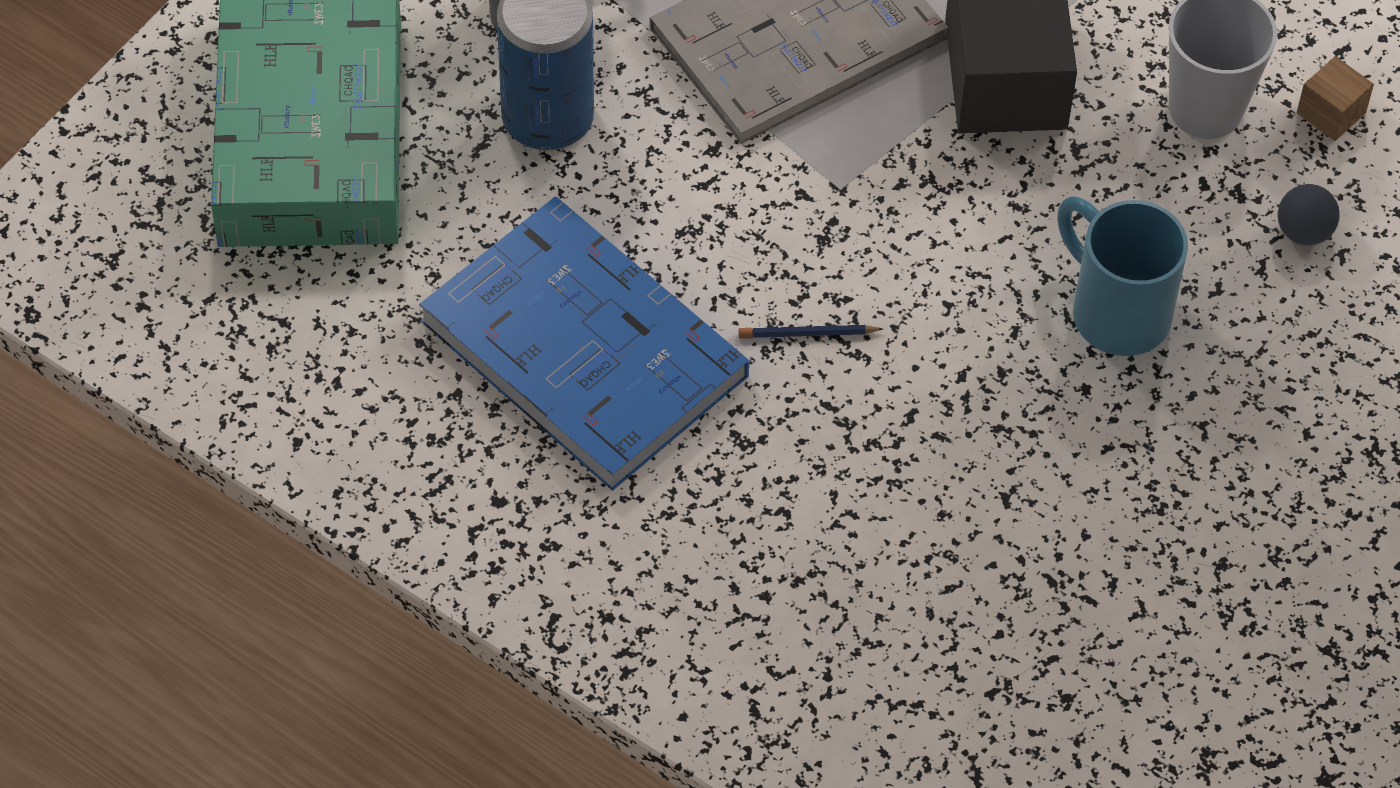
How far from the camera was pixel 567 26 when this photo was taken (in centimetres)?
262.6

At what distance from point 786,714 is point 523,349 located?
319 mm

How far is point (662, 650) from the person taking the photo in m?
2.51

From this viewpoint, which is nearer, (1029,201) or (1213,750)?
(1213,750)

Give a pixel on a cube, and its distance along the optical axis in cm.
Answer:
(1335, 98), 271.1 cm

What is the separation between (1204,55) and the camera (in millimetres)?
2739

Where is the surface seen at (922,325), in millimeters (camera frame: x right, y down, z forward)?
(153, -47, 2647)

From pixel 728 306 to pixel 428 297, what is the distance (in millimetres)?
207

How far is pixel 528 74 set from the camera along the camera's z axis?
264.2 centimetres

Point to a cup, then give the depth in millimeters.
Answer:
(1216, 62), 2743 millimeters

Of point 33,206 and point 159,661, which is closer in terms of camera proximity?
point 33,206

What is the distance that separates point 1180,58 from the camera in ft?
8.74

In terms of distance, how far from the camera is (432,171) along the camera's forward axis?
8.887ft

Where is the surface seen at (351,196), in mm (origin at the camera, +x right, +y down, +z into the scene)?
(-239, -135, 2632)

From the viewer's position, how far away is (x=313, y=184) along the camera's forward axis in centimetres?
263.7

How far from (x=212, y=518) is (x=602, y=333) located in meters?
1.05

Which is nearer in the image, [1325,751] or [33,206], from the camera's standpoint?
[1325,751]

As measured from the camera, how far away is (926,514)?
2567mm

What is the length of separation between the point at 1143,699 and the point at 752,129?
0.51 metres
